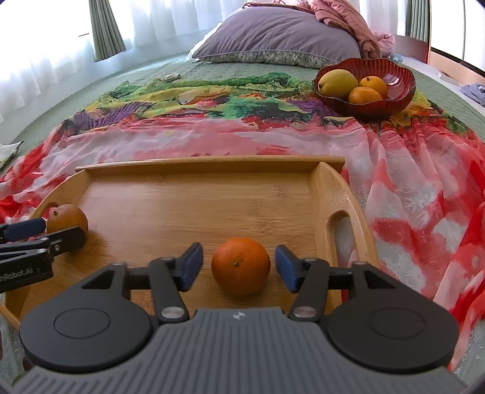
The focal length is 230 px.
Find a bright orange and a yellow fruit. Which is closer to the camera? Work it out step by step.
Bright orange: pixel (239, 264), depth ≈ 13.9 cm
Yellow fruit: pixel (337, 82), depth ≈ 35.4 cm
Comparison: 13.9 < 35.4
Answer: bright orange
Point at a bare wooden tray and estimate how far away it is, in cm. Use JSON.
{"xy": [145, 211], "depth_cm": 22.6}
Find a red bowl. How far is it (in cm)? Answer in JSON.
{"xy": [399, 80], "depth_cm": 31.9}
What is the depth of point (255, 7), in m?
0.717
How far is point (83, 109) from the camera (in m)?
0.682
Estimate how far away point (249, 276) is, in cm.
13.8
